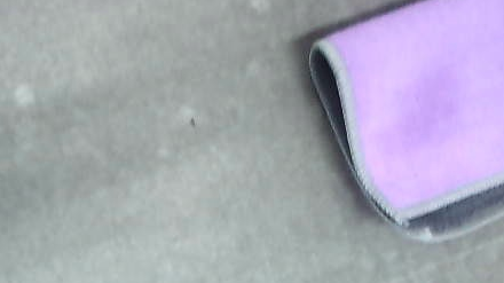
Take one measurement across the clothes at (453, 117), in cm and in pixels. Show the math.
Physical size ≈ 12.2 cm
Edges: (413, 2), (490, 221)
Size in the image = √((490 - 413)² + (221 - 2)²) = 232 px
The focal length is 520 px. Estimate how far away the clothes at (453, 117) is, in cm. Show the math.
Depth = focal length × physical size / size in the image = 520 × 12.2 / 232 = 27.3 cm
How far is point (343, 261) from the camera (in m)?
0.276
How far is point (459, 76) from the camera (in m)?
0.276
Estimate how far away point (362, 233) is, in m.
0.279
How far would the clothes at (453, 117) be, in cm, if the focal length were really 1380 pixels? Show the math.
Depth = focal length × physical size / size in the image = 1380 × 12.2 / 232 = 72.6 cm
